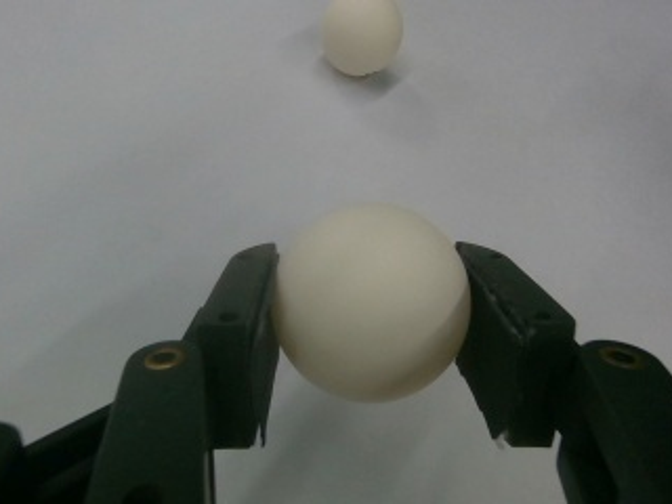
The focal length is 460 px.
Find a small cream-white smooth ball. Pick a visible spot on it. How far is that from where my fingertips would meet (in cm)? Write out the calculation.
Where the fingertips would meet: at (360, 282), depth ≈ 11.4 cm
Small cream-white smooth ball: at (362, 22), depth ≈ 20.3 cm
Forward = object depth − fingertip depth = 20.3 − 11.4 = 8.9 cm
Right of the fingertips ≈ 0.9 cm
Down from the fingertips ≈ -11.1 cm
Total distance = √(forward² + right² + down²) = √(8.9² + 0.9² + (-11.1)²) = 14.3 cm
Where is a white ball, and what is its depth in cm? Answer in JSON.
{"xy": [372, 286], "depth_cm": 6.9}
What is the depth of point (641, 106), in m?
0.263
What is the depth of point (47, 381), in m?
0.136
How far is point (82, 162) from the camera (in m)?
0.179
